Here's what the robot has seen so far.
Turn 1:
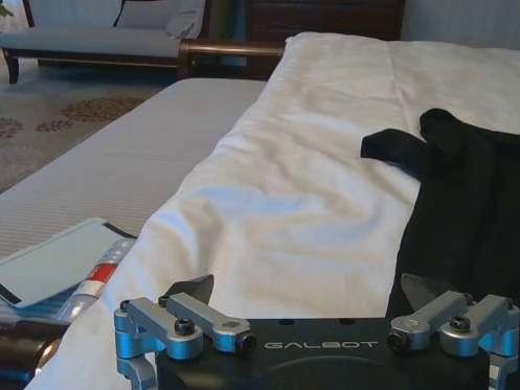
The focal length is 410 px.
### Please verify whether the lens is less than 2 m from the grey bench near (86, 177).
yes

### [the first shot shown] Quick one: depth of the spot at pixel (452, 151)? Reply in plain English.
As far as I can tell, the spot at pixel (452, 151) is 0.514 m from the camera.

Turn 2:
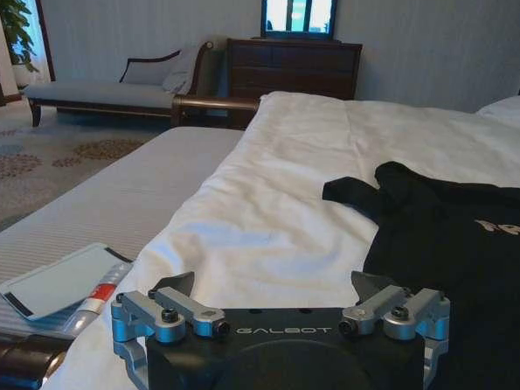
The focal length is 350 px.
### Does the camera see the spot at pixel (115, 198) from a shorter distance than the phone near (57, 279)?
no

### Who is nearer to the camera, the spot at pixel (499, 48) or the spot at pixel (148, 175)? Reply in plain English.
Out of the spot at pixel (499, 48) and the spot at pixel (148, 175), closest to the camera is the spot at pixel (148, 175).

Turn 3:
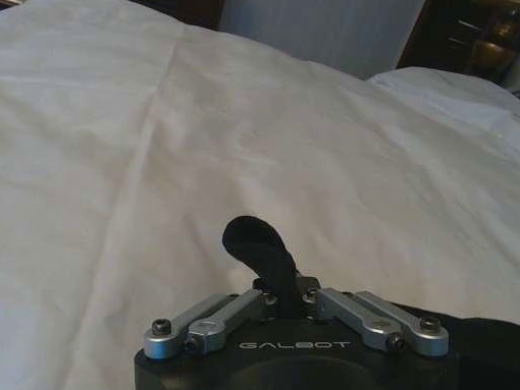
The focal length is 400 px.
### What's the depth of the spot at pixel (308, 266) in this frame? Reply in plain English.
From where the picture was taken, the spot at pixel (308, 266) is about 0.291 m away.

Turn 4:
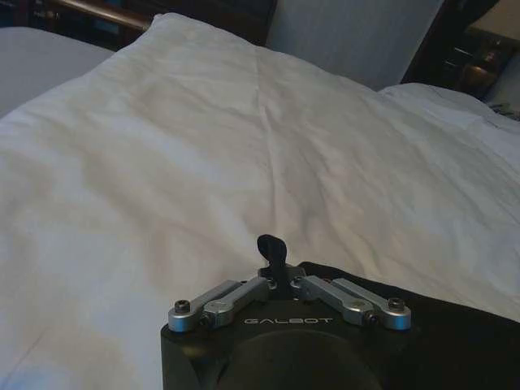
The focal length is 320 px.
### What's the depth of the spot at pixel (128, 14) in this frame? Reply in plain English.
Seen from the camera, the spot at pixel (128, 14) lies at a depth of 1.248 m.

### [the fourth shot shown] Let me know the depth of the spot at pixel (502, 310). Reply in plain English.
The spot at pixel (502, 310) is at a depth of 0.338 m.

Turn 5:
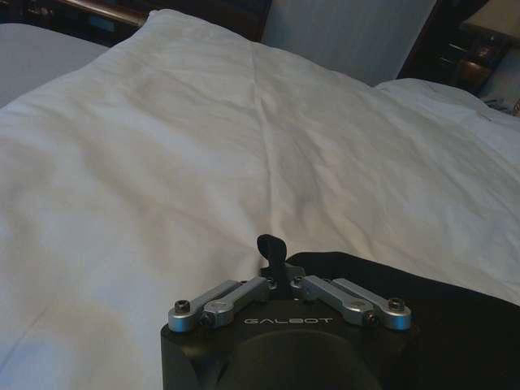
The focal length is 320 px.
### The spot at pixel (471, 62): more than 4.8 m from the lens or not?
no

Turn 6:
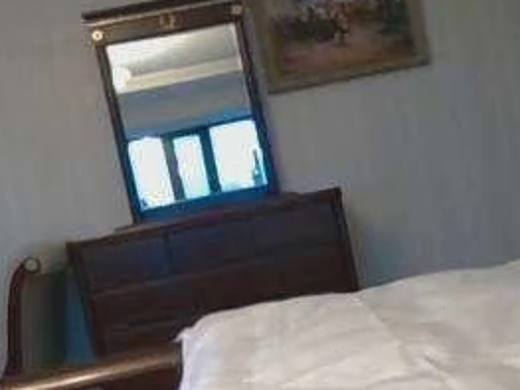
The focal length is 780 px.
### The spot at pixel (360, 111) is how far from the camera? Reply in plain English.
Seen from the camera, the spot at pixel (360, 111) lies at a depth of 3.789 m.

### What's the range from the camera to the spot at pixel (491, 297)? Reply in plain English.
Along the camera's viewing axis, the spot at pixel (491, 297) is 1.264 m out.

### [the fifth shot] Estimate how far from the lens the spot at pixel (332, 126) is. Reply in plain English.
Measured from the camera, the spot at pixel (332, 126) is 0.604 m away.

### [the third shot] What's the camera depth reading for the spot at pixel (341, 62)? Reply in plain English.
Looking through the camera, the spot at pixel (341, 62) is about 3.265 m away.

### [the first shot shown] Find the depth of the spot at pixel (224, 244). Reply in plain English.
The spot at pixel (224, 244) lies at roughly 0.415 m from the camera.

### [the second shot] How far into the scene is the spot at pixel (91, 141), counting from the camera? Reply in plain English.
The z-distance from the camera to the spot at pixel (91, 141) is 2.963 m.

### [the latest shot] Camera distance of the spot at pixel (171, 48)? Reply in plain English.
From the lens, the spot at pixel (171, 48) is about 3.729 m away.

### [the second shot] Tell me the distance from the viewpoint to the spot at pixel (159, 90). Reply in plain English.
In camera coordinates, the spot at pixel (159, 90) has a depth of 3.155 m.

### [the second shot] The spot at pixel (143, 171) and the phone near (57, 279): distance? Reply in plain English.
The actual distance between the spot at pixel (143, 171) and the phone near (57, 279) is close to 0.574 m.

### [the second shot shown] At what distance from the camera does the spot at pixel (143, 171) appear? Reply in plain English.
The camera is separated from the spot at pixel (143, 171) by 1.126 m.

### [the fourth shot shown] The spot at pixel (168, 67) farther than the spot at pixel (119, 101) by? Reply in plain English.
With the spot at pixel (119, 101) set to zero depth, the spot at pixel (168, 67) sits at 0.240 m.

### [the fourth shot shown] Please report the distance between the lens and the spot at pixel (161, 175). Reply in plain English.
From where the picture was taken, the spot at pixel (161, 175) is about 0.308 m away.

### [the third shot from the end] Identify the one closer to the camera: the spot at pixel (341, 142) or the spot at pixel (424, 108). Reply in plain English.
From the camera's viewpoint, the closer of the spot at pixel (341, 142) and the spot at pixel (424, 108) is the spot at pixel (341, 142).

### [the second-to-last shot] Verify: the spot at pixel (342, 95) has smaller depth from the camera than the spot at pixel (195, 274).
no

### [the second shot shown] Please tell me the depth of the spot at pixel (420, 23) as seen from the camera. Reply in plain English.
The distance between the lens and the spot at pixel (420, 23) is 3.179 m.

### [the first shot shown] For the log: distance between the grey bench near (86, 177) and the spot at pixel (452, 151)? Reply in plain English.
Measured point to point, the grey bench near (86, 177) and the spot at pixel (452, 151) are 0.734 m apart.

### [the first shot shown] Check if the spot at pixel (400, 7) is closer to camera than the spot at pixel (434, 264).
no

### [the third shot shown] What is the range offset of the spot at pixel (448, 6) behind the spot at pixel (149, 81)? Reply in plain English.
Relative to the camera, the spot at pixel (448, 6) is deeper than the spot at pixel (149, 81) by 2.503 m.

